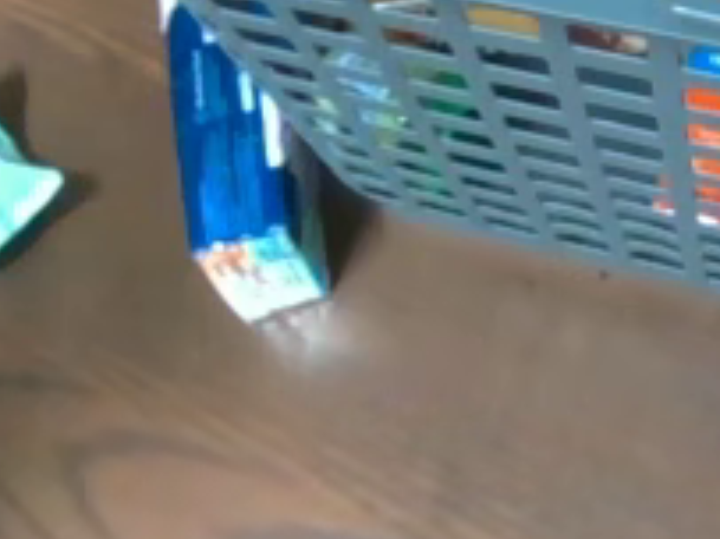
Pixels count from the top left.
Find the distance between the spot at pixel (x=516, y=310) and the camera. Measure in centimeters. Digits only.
58.2
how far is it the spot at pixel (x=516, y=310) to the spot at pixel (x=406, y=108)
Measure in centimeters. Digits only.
15.3
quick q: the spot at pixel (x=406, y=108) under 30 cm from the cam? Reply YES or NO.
NO
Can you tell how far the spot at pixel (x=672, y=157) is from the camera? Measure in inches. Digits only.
16.5
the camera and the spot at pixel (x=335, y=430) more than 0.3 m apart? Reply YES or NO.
YES
